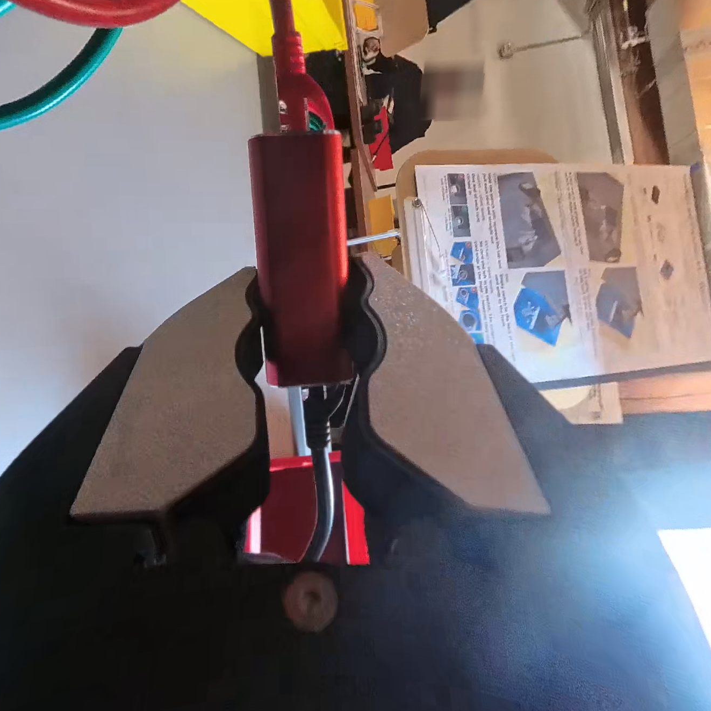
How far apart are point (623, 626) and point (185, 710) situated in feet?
0.162

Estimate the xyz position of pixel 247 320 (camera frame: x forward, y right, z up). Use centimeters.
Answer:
(9.8, -2.6, 0.9)

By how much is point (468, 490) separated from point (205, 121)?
34.7 centimetres

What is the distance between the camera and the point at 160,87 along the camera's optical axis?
25.1 cm

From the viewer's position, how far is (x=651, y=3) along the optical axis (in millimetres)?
3175

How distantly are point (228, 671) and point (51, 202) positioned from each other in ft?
0.634

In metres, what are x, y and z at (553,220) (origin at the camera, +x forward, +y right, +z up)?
(0.579, 0.253, 0.184)

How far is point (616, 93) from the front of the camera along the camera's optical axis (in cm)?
407.1

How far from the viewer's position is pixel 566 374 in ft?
1.925

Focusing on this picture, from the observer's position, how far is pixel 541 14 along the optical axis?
4249mm

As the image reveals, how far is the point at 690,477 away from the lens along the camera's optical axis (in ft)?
8.602

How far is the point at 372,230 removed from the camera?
1887 mm

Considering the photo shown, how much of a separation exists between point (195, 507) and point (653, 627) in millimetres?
60

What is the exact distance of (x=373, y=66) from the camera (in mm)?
2170

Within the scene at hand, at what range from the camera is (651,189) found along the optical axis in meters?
0.632

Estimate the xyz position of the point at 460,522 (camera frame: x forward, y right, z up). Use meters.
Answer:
(0.068, 0.014, -0.023)
